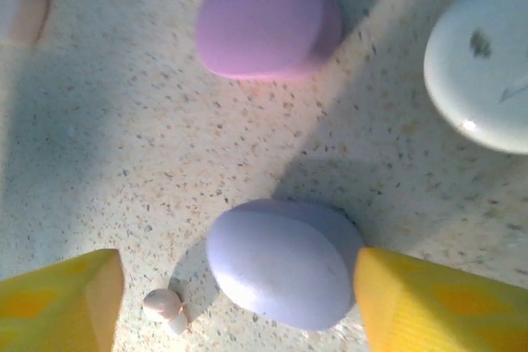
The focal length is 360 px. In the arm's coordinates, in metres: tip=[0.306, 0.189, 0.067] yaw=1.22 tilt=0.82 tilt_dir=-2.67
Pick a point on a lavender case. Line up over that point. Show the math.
Lavender case: pixel (283, 263)
Spot straight below the gripper: (297, 245)
Error right in the picture ~ -0.005 m
Error up in the picture ~ -0.006 m
Picture right, in the arm's axes = (cos(yaw), sin(yaw)) = (cos(1.22), sin(1.22)) = (0.344, 0.939)
Picture up, in the arm's axes = (-sin(yaw), cos(yaw)) = (-0.939, 0.344)
Move = error right * picture right + error up * picture up = -0.005 * (0.344, 0.939) + (-0.006) * (-0.939, 0.344) = (0.004, -0.007) m
Goal = tip + move = (0.306, 0.189) + (0.004, -0.007) = (0.310, 0.182) m
Distance to move = sqrt(0.004**2 + (-0.007)**2) = 0.008 m
Already lined up (within 0.02 m)? 0.008 < 0.02, so yes
